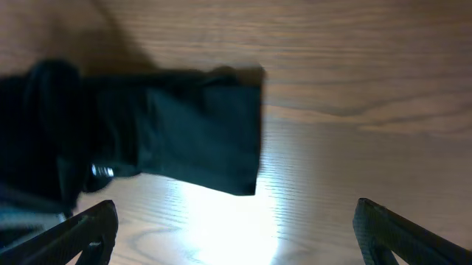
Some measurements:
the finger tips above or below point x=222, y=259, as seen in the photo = above
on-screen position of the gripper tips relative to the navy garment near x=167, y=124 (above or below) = below
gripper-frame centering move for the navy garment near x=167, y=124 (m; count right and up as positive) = (-0.084, -0.045)
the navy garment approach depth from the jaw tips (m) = 0.204
